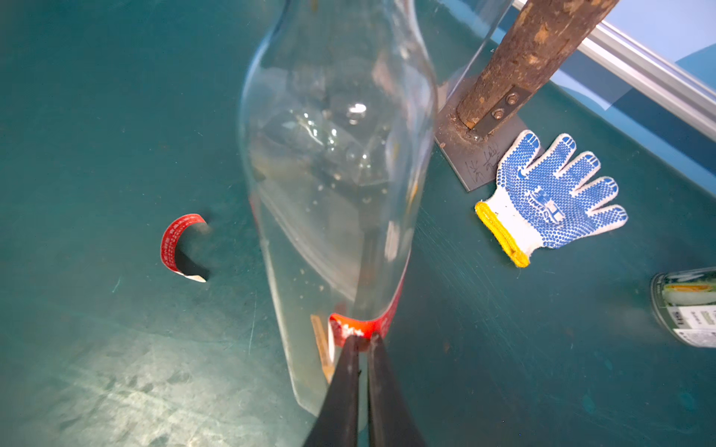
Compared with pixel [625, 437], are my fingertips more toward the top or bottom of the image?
Top.
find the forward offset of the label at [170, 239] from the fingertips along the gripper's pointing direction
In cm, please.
11.2 centimetres.
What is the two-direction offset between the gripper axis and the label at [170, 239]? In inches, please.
Left: 6.3 inches, then down: 1.1 inches.
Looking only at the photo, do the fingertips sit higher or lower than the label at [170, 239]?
Lower.
